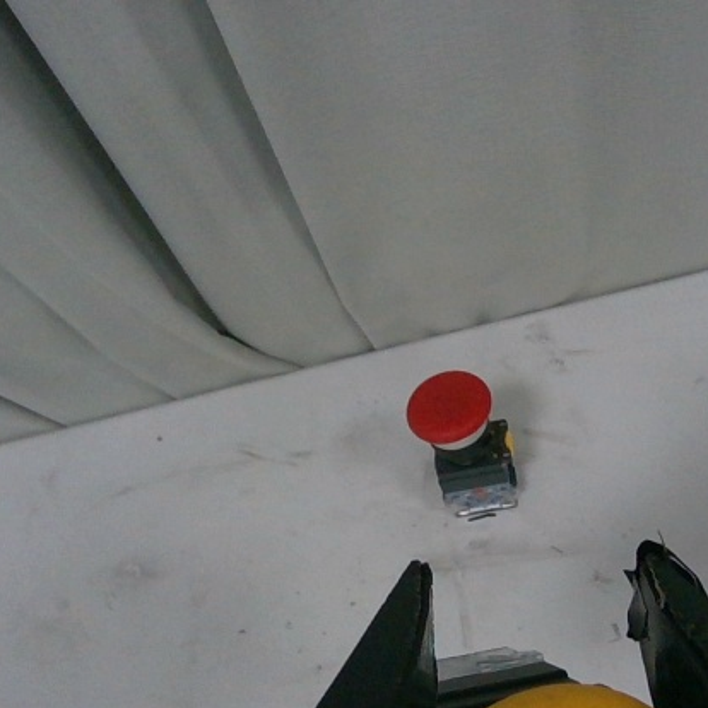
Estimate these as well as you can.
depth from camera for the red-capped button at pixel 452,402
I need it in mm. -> Close to 298 mm.
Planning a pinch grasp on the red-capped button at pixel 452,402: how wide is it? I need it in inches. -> I'd estimate 1.5 in.
